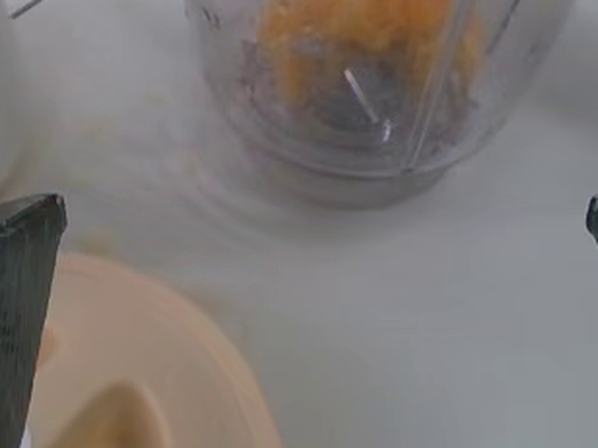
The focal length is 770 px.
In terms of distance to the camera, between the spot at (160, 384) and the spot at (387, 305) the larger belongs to the spot at (387, 305).
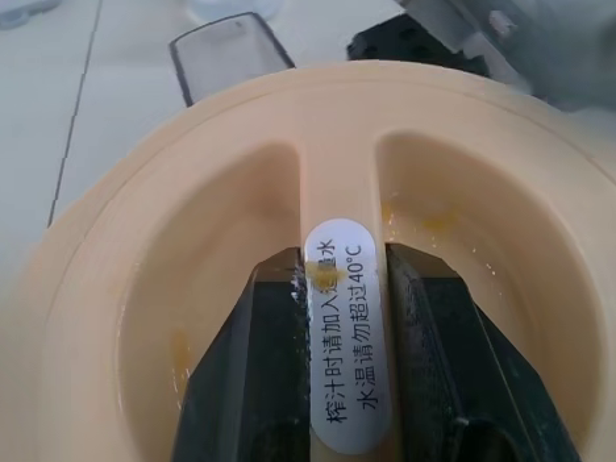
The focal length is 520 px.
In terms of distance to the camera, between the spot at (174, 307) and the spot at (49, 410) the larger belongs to the spot at (174, 307).
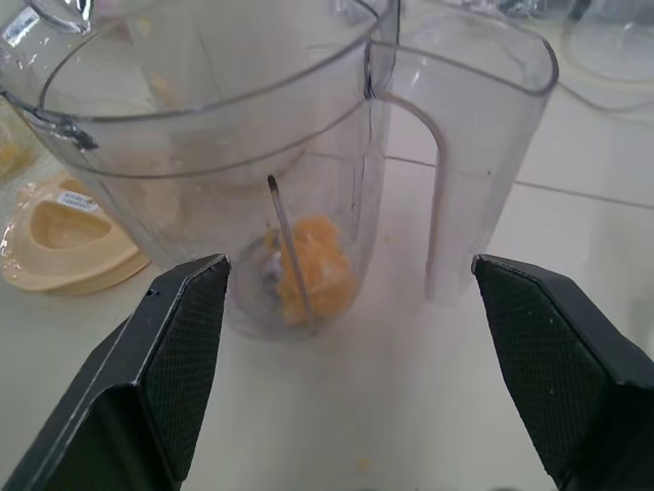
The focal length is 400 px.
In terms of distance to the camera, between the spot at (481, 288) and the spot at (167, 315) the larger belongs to the spot at (481, 288).
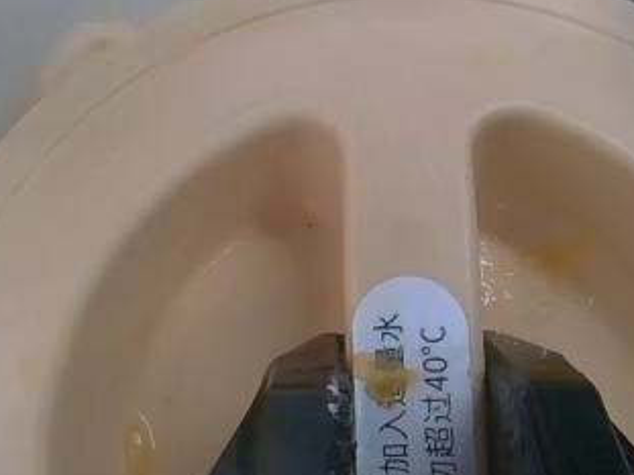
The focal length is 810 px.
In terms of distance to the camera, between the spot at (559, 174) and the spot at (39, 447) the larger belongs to the spot at (559, 174).
